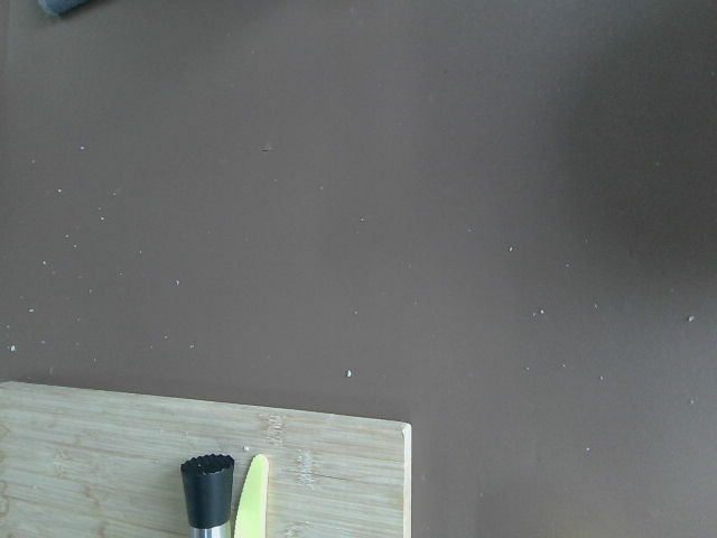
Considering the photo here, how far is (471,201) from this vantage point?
12.17 inches

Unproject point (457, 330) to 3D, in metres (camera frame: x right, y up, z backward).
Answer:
(0.058, -0.038, -0.310)

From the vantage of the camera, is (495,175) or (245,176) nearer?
(495,175)

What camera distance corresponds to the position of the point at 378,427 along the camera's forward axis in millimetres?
309

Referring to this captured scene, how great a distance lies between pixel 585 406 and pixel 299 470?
173mm

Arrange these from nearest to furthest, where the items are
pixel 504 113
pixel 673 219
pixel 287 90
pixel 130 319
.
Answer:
pixel 673 219 → pixel 504 113 → pixel 287 90 → pixel 130 319

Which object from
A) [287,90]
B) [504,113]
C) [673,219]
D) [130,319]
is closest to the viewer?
[673,219]

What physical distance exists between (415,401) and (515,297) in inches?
3.46

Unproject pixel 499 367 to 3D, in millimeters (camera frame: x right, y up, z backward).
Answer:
(81, -58, -302)

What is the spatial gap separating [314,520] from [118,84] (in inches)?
13.48

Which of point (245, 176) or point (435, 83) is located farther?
point (245, 176)

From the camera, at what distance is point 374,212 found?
0.328 m

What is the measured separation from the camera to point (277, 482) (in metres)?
0.327

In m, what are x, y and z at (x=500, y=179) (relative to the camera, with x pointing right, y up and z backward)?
(0.082, 0.051, -0.304)

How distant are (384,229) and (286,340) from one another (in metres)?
0.099

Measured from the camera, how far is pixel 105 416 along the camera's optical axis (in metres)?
0.370

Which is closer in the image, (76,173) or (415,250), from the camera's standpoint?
(415,250)

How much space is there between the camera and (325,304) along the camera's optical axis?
0.337 meters

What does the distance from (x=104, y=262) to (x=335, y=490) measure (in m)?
0.241

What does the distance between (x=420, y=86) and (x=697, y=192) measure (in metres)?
0.165

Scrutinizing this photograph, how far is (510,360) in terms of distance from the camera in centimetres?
30.0

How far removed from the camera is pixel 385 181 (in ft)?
1.071

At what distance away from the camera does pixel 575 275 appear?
0.290 meters
